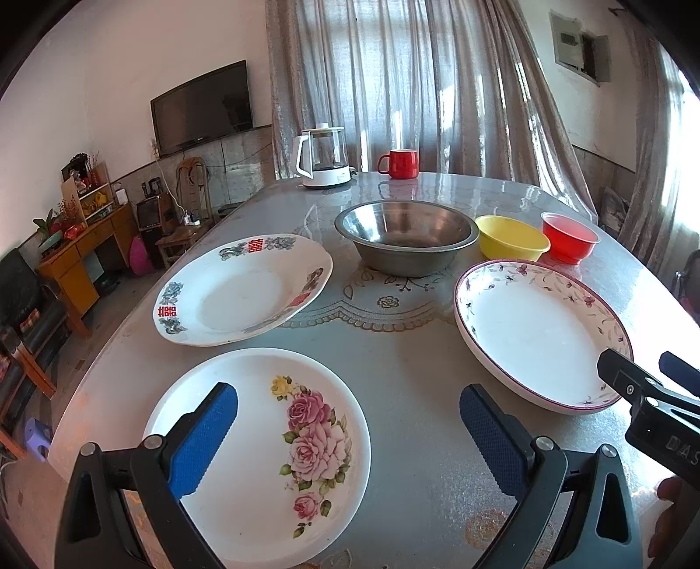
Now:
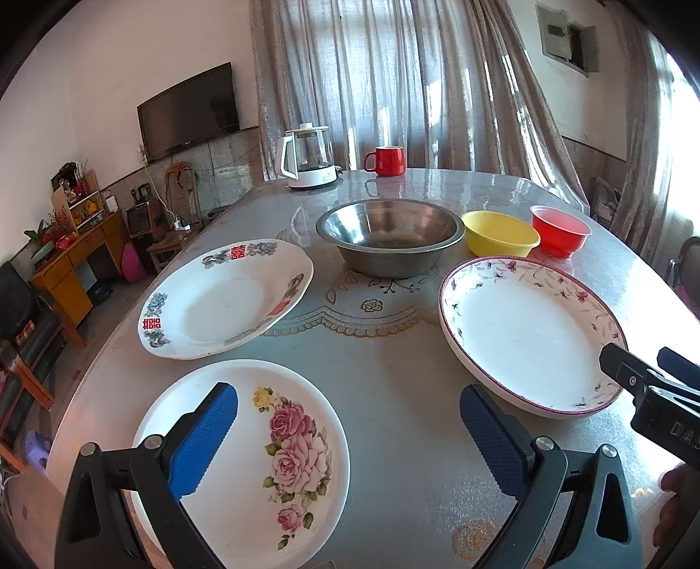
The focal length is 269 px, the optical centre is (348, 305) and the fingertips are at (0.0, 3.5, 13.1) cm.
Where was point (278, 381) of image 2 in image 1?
[298, 370]
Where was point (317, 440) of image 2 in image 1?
[336, 429]
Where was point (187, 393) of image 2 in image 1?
[203, 382]
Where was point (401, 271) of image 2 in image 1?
[417, 270]
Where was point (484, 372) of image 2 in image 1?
[499, 367]
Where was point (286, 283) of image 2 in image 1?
[305, 276]
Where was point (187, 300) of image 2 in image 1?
[203, 290]
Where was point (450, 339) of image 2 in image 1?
[465, 336]
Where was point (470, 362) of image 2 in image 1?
[486, 357]
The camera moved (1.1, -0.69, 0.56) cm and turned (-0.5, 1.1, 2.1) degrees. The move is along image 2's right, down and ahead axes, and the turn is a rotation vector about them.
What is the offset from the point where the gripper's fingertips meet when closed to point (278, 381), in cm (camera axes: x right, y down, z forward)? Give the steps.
Same point in image 1: (298, 370)
Lens distortion: too large to triangulate
Depth ≈ 16.0 cm
Right of the camera ≈ -4.3 cm
Down from the camera ≈ 4.8 cm
Offset = (right, down, depth) − fingertips = (-4.3, 4.8, 16.0) − (0.0, 3.5, 13.1) = (-4.3, 1.3, 2.9) cm
Would closing now pinch that exact spot? no
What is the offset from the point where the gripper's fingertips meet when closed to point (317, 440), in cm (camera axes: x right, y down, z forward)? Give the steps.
Same point in image 1: (336, 429)
Lens distortion: too large to triangulate
Depth ≈ 14.1 cm
Right of the camera ≈ -1.8 cm
Down from the camera ≈ 7.8 cm
Offset = (right, down, depth) − fingertips = (-1.8, 7.8, 14.1) − (0.0, 3.5, 13.1) = (-1.8, 4.3, 1.0) cm
Would closing now pinch that exact spot? no
